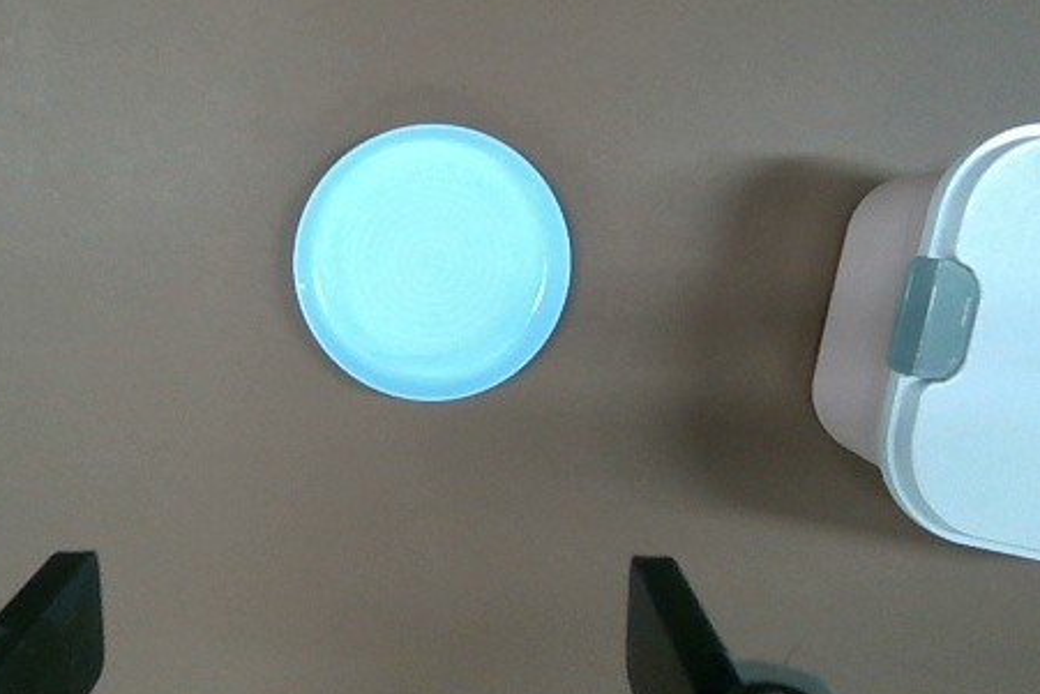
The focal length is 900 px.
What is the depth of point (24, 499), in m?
0.61
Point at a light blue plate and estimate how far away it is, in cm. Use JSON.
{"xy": [430, 240], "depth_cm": 61.3}
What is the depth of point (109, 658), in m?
0.62
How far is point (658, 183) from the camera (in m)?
0.63
